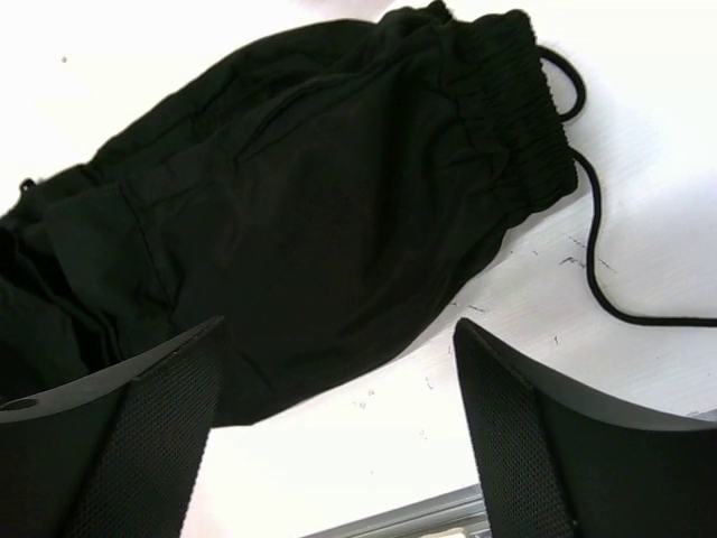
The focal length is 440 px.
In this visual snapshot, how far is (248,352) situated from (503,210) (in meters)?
0.228

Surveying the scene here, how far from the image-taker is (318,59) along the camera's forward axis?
0.270 m

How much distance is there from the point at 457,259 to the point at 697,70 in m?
0.157

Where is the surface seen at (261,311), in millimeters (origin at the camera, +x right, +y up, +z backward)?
(-73, -26, -328)

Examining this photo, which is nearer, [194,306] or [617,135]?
[617,135]

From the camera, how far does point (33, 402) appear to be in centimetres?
7.7

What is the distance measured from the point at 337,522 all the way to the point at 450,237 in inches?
12.62

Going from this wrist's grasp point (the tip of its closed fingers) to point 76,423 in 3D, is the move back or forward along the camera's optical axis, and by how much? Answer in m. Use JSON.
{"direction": "back", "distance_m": 0.080}

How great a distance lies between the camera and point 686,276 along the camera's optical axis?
256 millimetres

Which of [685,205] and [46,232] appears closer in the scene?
[685,205]

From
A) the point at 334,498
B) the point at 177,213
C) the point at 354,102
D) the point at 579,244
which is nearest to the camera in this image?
the point at 354,102

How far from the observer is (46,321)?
0.397m

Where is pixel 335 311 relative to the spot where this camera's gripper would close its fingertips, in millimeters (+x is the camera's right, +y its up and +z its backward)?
(-9, -7, -148)

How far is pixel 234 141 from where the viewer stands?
28.1 centimetres

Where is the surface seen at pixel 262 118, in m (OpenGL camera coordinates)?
(-0.057, 0.093, -0.258)

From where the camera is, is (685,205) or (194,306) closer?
(685,205)

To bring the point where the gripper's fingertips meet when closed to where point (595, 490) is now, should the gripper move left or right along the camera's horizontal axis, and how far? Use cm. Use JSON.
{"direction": "right", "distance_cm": 4.0}

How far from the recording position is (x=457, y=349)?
14.6 cm

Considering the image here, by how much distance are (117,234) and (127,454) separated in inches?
11.63

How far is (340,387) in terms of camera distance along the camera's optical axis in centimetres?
36.8

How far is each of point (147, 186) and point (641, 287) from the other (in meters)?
0.340

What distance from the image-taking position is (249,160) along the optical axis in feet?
0.901

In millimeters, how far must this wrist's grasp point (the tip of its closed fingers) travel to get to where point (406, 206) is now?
119

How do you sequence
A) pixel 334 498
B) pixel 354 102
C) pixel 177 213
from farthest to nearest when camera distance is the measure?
pixel 334 498 → pixel 177 213 → pixel 354 102

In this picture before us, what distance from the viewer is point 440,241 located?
0.250 meters

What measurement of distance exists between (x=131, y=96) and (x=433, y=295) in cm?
28.9

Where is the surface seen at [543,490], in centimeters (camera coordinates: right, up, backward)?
(3.3, -3.9, -7.8)
